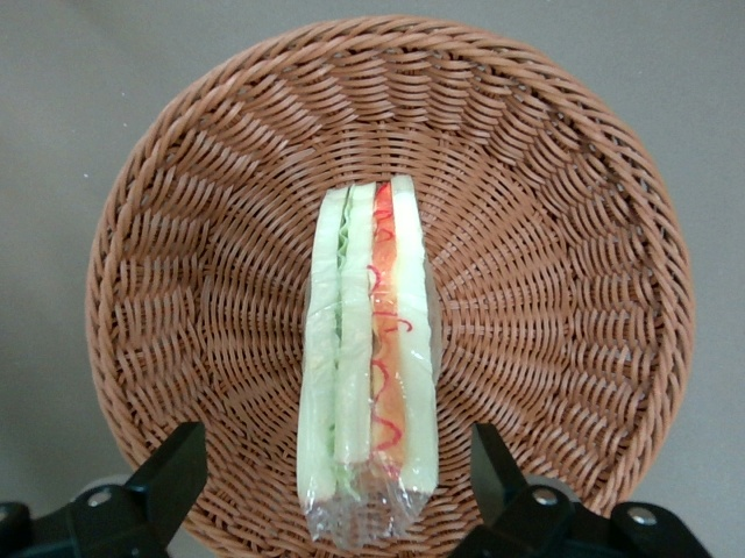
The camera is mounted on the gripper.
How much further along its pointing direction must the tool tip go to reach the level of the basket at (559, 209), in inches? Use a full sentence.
Looking down the gripper's axis, the fingertips are behind the basket at (559, 209) by 3.6 inches.
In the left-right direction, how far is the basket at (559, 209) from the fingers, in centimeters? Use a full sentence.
The side-to-side move that centers the gripper on the basket at (559, 209) is 11.1 centimeters to the right.
